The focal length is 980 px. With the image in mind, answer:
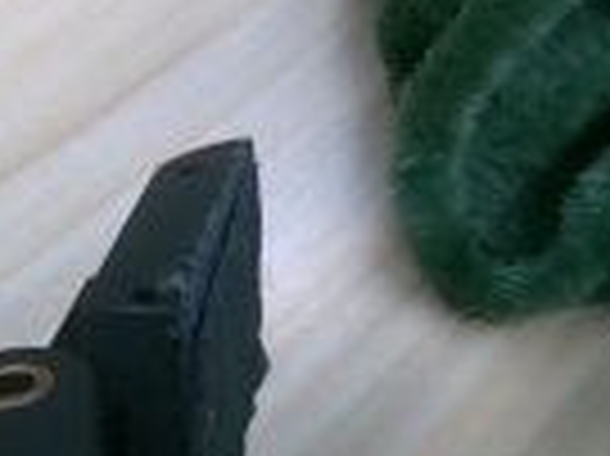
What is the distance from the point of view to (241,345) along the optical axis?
0.092 metres

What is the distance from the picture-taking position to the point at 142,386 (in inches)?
2.93

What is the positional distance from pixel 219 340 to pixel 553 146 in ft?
0.308

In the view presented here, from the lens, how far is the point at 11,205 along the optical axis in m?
0.166

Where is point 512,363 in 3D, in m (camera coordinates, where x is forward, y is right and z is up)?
(0.158, 0.034, -0.022)

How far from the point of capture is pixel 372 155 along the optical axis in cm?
17.3

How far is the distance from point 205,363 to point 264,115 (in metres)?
0.102

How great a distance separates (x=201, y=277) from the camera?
79 millimetres

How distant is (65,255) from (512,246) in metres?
0.072

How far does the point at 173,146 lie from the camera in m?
0.172

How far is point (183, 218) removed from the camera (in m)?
0.086

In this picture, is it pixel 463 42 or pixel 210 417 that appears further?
pixel 463 42

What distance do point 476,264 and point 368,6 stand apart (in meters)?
0.062

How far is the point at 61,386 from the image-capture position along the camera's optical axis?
7.0cm

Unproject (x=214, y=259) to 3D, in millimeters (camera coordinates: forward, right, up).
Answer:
(84, -7, -3)

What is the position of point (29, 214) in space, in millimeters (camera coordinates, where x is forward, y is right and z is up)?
(165, -45, 2)

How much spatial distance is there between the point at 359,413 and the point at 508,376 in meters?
0.025

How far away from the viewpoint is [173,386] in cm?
7.4

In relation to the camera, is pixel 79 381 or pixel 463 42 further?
pixel 463 42

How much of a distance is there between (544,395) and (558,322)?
0.013m

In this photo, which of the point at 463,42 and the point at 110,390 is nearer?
the point at 110,390
